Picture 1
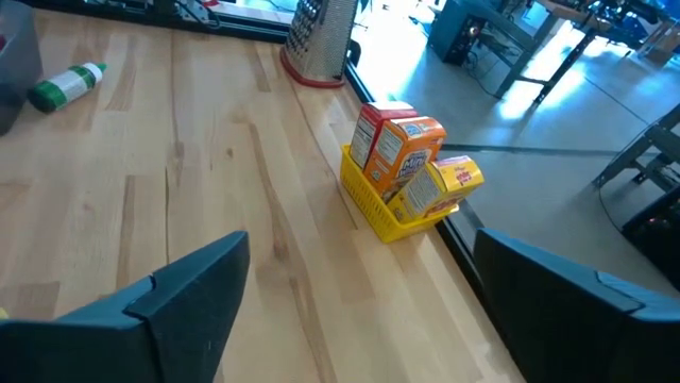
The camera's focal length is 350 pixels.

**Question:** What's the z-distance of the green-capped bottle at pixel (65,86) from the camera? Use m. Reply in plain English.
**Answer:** Around 0.45 metres.

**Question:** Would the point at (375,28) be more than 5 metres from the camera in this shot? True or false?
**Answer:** false

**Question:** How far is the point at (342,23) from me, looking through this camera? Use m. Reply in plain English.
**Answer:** Around 0.63 metres.

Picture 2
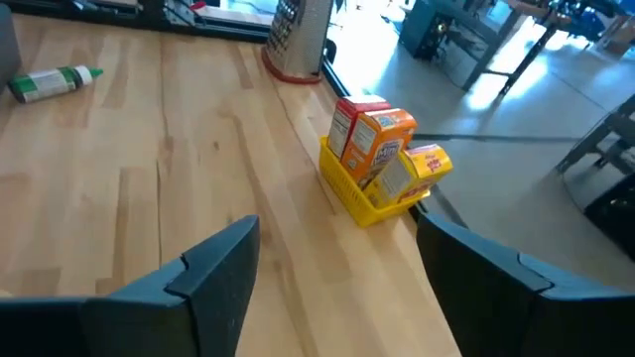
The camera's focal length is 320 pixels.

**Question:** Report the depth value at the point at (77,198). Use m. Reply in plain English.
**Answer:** Estimated at 0.37 metres.

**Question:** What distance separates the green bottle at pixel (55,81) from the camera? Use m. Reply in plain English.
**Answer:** 0.46 metres, roughly.

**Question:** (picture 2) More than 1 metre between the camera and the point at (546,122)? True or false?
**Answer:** true

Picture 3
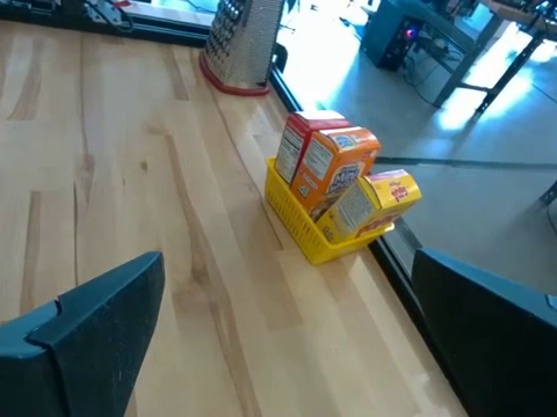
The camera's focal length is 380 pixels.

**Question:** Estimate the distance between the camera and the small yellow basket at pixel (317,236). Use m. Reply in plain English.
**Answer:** 0.43 metres or so.

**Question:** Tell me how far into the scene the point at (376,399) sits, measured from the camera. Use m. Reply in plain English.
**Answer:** Approximately 0.37 metres.

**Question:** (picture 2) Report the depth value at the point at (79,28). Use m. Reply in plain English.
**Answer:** 0.62 metres, roughly.

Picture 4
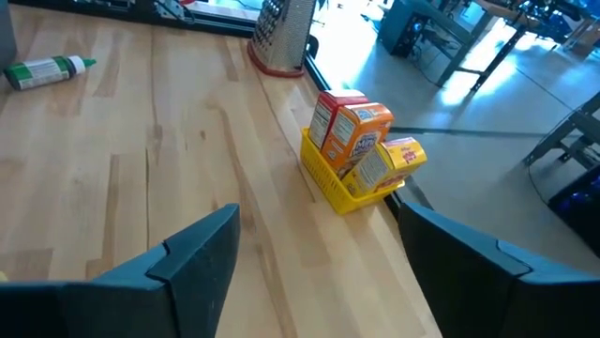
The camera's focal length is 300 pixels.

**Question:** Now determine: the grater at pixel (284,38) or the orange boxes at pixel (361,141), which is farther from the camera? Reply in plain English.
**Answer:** My answer is the grater.

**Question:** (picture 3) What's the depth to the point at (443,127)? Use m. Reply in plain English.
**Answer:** The camera is 2.97 metres from the point at (443,127).

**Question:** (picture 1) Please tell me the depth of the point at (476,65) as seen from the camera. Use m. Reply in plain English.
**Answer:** Approximately 3.40 metres.

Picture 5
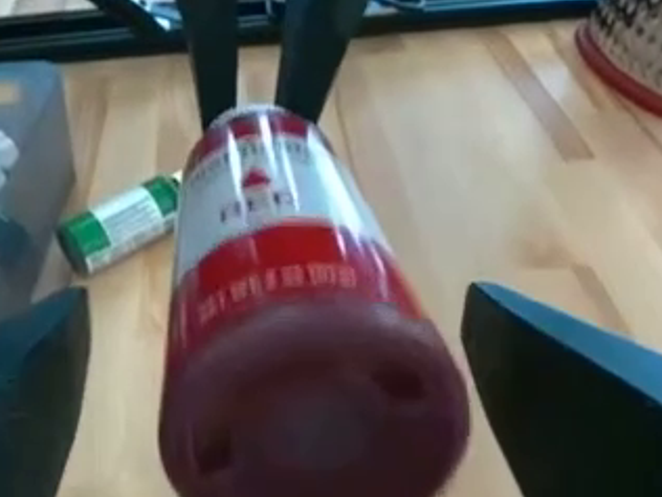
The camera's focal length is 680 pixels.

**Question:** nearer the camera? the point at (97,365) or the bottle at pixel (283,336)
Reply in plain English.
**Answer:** The bottle at pixel (283,336) sits closer.

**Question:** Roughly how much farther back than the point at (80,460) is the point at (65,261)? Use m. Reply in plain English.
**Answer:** By about 0.09 metres.

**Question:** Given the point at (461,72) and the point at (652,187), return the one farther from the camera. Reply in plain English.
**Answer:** The more distant is the point at (461,72).

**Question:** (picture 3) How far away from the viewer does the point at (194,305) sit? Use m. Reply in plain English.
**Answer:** About 0.38 metres from the camera.

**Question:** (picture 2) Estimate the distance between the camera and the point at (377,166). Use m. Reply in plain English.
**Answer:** Maybe 0.44 metres.

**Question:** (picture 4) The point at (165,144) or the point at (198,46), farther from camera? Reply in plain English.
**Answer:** I'd go with the point at (198,46).

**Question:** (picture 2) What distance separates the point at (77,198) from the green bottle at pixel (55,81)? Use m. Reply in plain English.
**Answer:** I'd say 0.21 metres.

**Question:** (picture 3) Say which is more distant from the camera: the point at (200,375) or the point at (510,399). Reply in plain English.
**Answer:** The point at (200,375), by depth.

